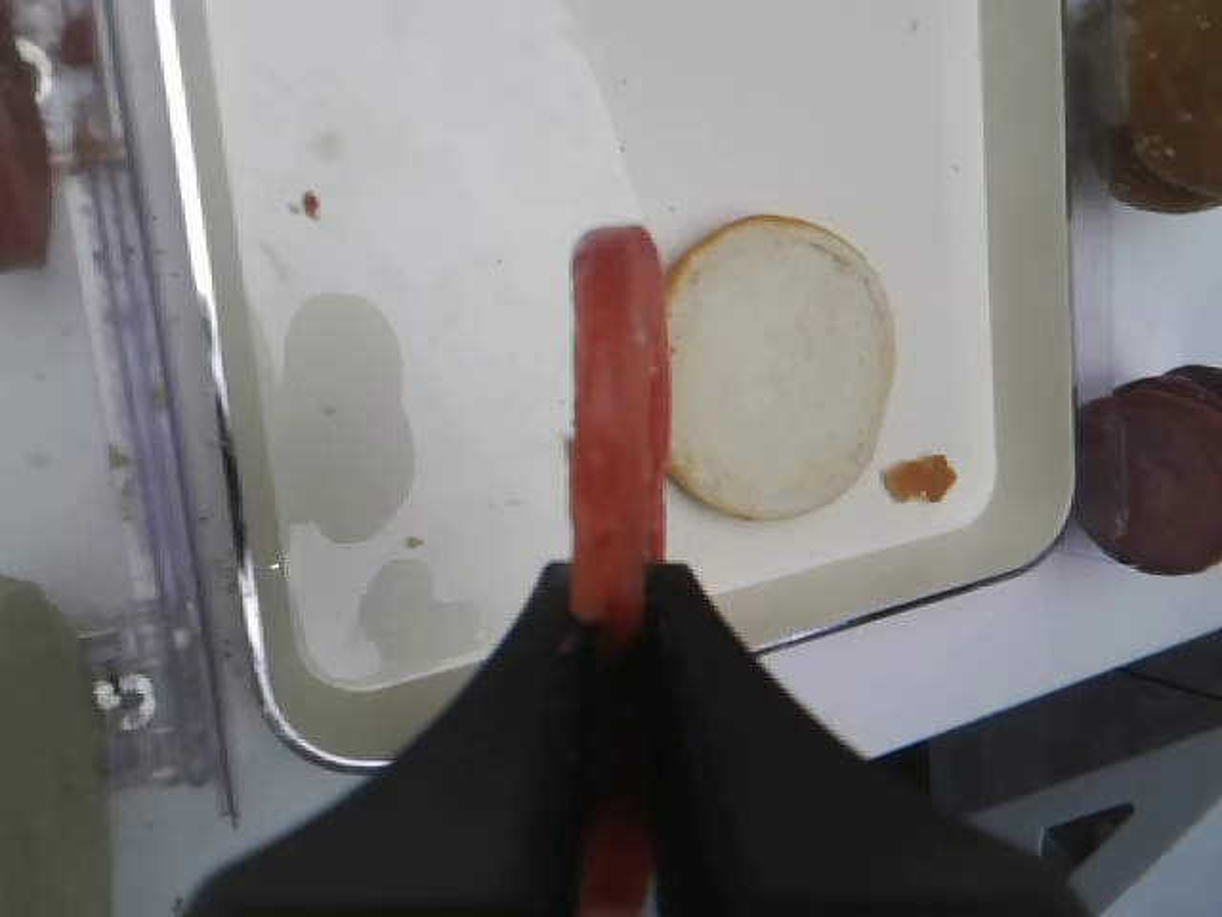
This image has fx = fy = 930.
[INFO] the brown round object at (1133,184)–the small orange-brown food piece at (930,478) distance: 11.7 centimetres
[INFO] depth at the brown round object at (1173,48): 27.3 centimetres
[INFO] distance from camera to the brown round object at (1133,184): 31.0 centimetres
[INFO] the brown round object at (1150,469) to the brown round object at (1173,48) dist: 12.7 centimetres
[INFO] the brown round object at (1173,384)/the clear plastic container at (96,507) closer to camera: the clear plastic container
